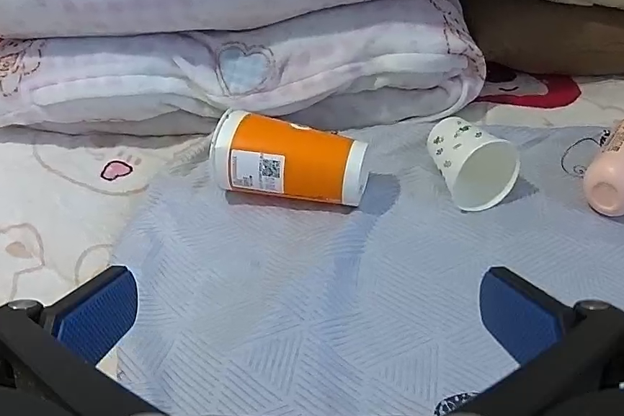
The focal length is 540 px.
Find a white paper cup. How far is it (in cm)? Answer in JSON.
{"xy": [473, 162], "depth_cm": 46.1}
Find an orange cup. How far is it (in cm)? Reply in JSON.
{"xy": [288, 166], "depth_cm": 47.8}
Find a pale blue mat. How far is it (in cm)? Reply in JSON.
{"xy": [296, 299], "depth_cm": 41.1}
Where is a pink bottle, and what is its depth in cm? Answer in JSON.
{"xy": [622, 176], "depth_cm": 42.9}
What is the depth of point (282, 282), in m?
0.431
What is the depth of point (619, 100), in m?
0.654
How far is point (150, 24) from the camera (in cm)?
57.7
